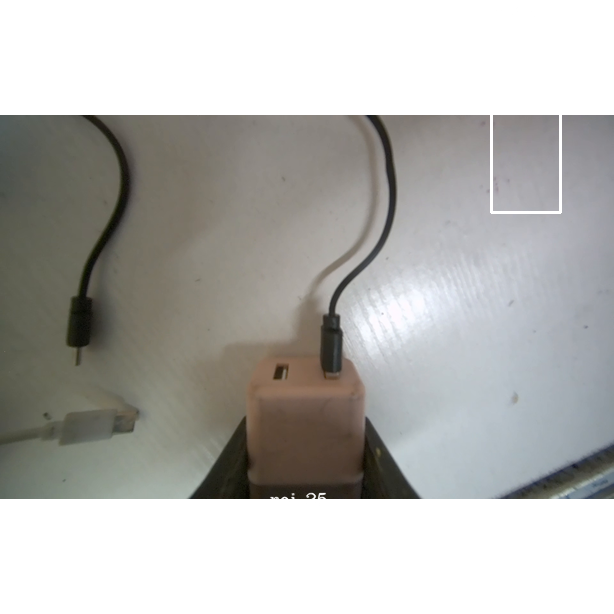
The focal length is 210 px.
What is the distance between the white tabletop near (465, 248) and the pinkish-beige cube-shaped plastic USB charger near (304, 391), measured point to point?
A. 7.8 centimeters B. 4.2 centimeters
A
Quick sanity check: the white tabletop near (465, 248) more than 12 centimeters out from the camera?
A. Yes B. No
B
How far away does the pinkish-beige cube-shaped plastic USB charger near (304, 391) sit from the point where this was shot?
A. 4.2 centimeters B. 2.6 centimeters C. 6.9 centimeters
C
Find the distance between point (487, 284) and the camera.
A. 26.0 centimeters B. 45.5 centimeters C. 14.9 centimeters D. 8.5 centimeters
D
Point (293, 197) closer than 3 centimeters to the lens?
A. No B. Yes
A
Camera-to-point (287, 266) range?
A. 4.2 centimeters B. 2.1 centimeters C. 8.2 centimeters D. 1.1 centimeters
C
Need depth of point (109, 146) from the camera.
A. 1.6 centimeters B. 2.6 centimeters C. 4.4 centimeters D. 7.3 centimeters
D
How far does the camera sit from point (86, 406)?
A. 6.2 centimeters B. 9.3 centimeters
B
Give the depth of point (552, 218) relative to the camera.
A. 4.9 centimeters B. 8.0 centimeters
B
